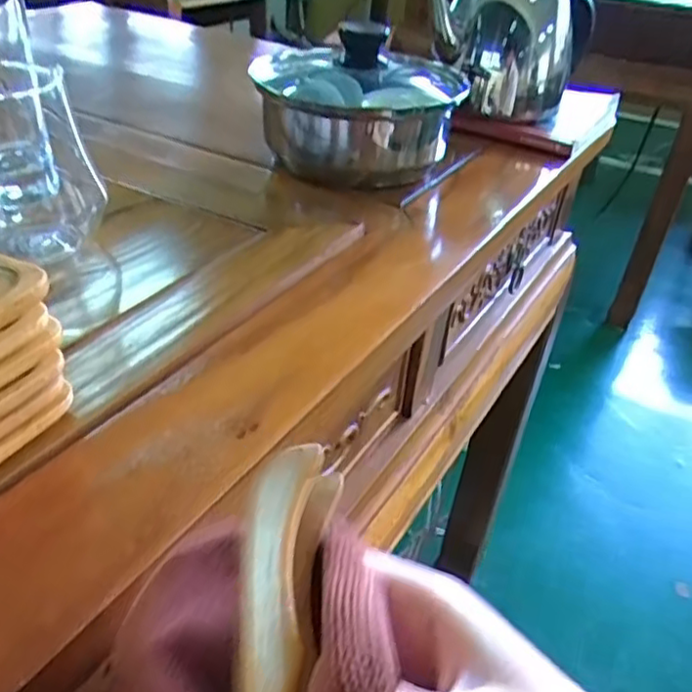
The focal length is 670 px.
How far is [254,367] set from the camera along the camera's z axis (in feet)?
1.02

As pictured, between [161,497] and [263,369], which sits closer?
[161,497]

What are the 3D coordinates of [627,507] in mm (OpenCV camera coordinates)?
(589, 338, 1391)

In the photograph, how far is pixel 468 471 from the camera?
3.353 ft

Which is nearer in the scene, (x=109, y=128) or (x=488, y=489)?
(x=109, y=128)

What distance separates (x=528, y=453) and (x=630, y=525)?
0.25 m

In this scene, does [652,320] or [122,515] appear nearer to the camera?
[122,515]

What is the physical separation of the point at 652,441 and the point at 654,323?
2.348ft

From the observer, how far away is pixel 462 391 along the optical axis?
0.57m

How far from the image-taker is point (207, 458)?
267mm

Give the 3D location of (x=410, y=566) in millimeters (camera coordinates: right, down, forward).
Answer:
(19, 65, 195)

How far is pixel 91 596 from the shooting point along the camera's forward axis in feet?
0.70

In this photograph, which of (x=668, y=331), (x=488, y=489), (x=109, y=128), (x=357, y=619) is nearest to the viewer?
(x=357, y=619)

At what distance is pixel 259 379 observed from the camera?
0.31m

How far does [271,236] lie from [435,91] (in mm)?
213

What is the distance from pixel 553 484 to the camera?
4.680 ft

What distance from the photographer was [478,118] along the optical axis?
2.013 feet

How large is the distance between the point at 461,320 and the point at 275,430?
0.921ft

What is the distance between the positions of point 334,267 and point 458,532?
0.78 meters

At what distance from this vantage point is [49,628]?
0.20m

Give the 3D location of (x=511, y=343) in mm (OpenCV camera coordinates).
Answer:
(166, -2, 668)

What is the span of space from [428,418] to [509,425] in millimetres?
500

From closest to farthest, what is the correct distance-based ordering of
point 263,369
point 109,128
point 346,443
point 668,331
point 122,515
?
point 122,515 < point 263,369 < point 346,443 < point 109,128 < point 668,331
